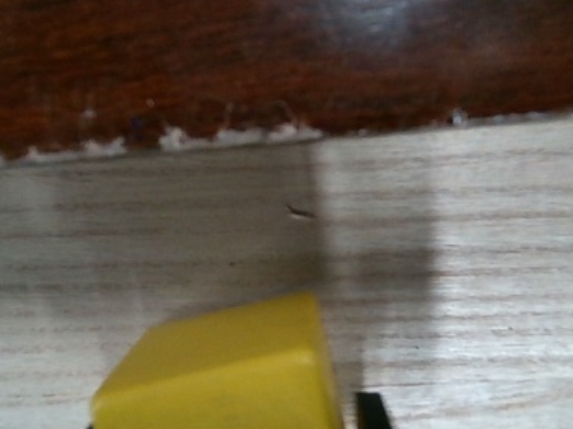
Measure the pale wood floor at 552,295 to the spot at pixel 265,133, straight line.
~4.4 inches

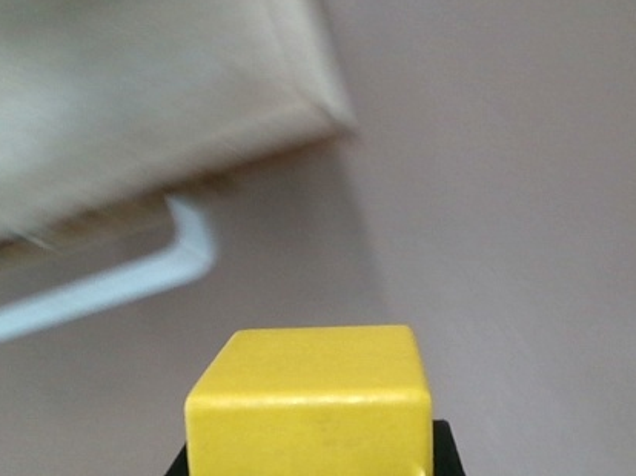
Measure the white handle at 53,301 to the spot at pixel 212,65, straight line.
~5.4 inches

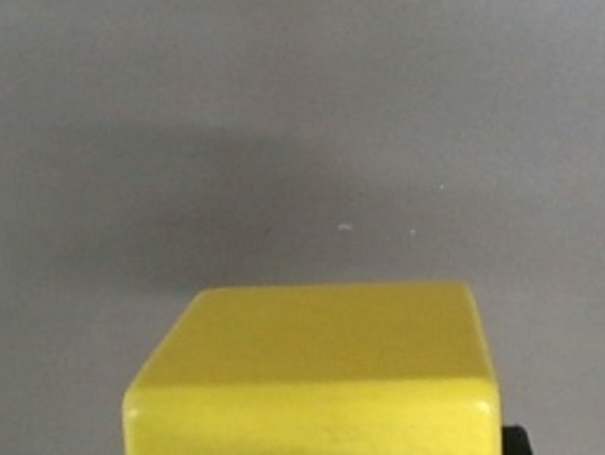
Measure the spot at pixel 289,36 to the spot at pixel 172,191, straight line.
~2.5 inches

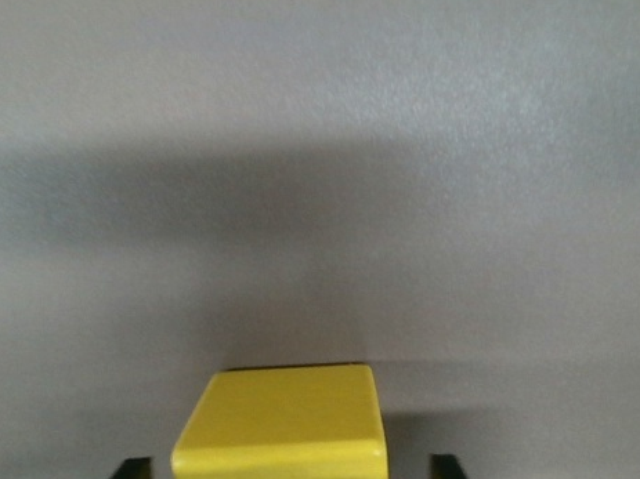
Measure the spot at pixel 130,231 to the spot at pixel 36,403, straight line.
~2.7 inches

